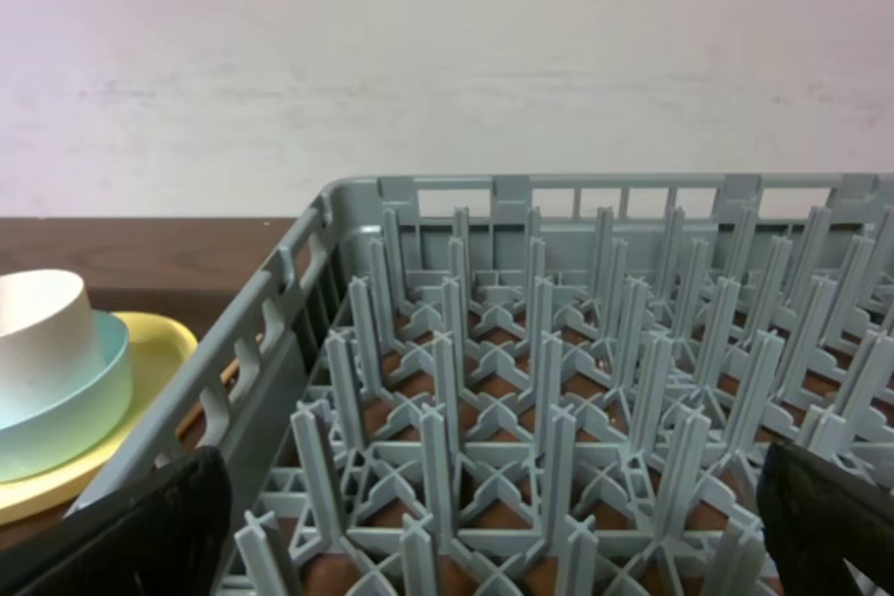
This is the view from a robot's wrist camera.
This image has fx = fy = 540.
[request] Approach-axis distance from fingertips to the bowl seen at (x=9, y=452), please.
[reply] The remaining forward travel before the fingers are even with the bowl seen at (x=9, y=452) is 14.5 cm.
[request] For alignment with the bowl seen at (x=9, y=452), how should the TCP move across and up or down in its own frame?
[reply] To center the bowl seen at (x=9, y=452) on the tool axis, the gripper moves 24.9 cm left and 11.9 cm down.
